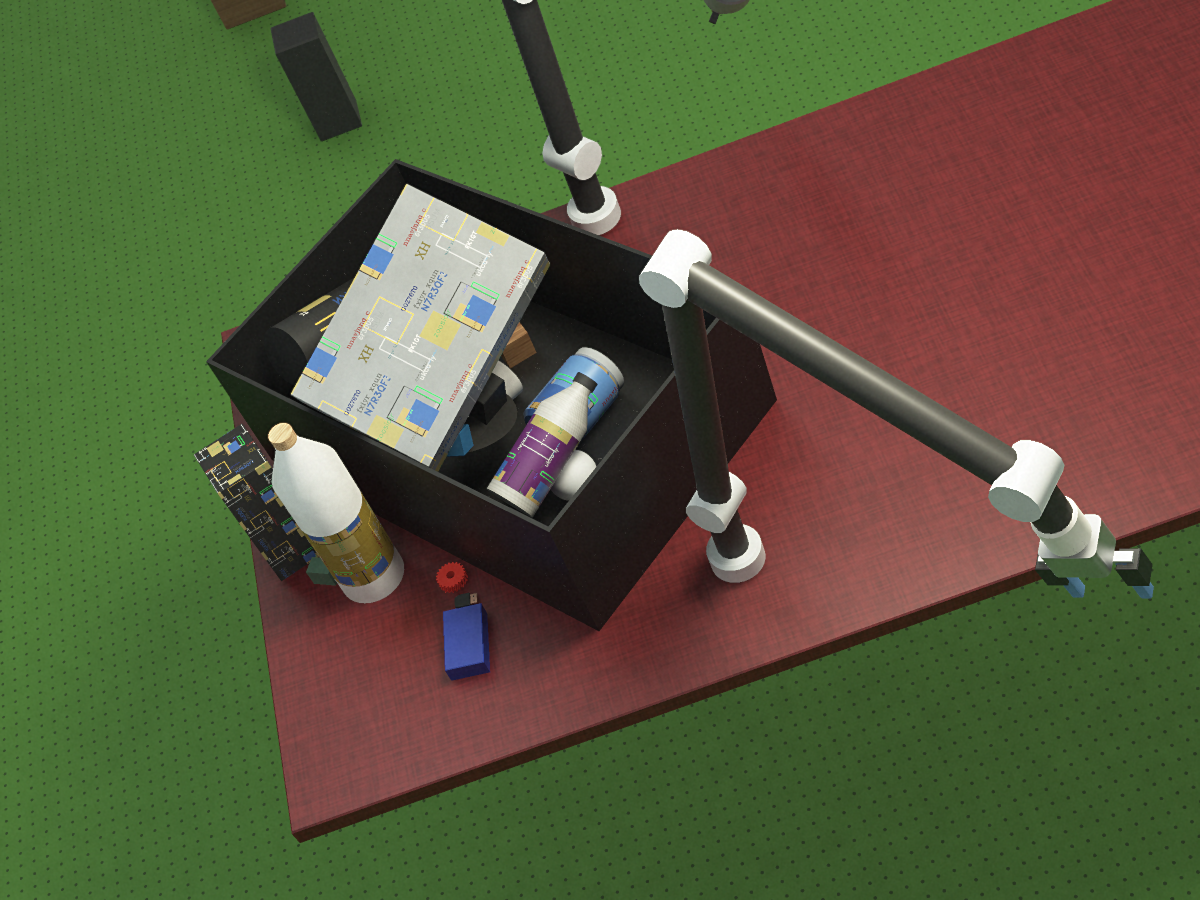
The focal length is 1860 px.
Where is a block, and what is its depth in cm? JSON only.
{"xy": [466, 642], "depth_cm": 231.4}
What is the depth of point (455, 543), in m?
2.392
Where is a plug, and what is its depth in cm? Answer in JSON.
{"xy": [465, 600], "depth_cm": 237.5}
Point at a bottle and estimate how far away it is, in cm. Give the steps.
Position in the image: (544, 447)
Edges: (526, 426), (571, 454)
Size in the image = √((571 - 526)² + (454 - 426)²) = 53 px
Physical size ≈ 6.6 cm
Depth = focal length · physical size / size in the image = 1860 · 6.6 / 53 = 231.6 cm
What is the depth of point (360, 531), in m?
2.329
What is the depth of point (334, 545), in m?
2.323
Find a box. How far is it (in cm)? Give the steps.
Position in the image: (421, 327)
Edges: (363, 434), (479, 220)
Size in the image = √((479 - 363)² + (434 - 220)²) = 243 px
Physical size ≈ 30.2 cm
Depth = focal length · physical size / size in the image = 1860 · 30.2 / 243 = 231.2 cm
